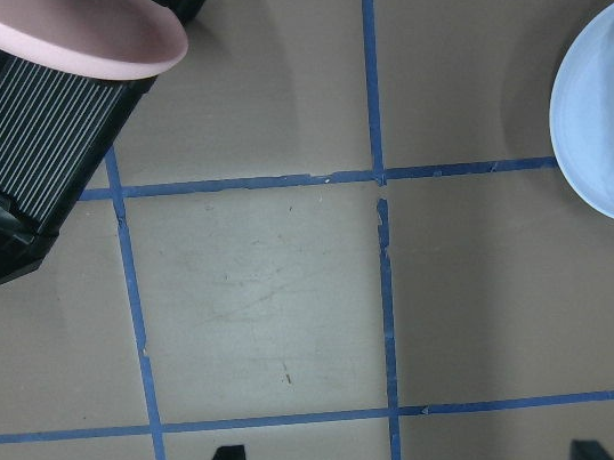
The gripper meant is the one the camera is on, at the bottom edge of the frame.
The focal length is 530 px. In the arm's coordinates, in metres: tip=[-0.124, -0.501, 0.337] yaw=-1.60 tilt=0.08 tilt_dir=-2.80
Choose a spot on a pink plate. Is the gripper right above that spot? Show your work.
Pink plate: pixel (104, 34)
Going straight down, the gripper lands at: (367, 258)
Gap right in the image ≈ -0.178 m
Gap up in the image ≈ 0.178 m
Image right, in the arm's axes = (cos(yaw), sin(yaw)) = (cos(-1.60), sin(-1.60)) = (-0.029, -1.000)
Image up, in the arm's axes = (-sin(yaw), cos(yaw)) = (1.000, -0.029)
Move = gap right · image right + gap up · image up = -0.178 · (-0.029, -1.000) + 0.178 · (1.000, -0.029) = (0.183, 0.173) m
Goal = tip + move = (-0.124, -0.501) + (0.183, 0.173) = (0.059, -0.328) m
Distance to move = √(0.183² + 0.173²) = 0.252 m
Lined up (within 0.02 m)? 0.252 ≥ 0.02, so no
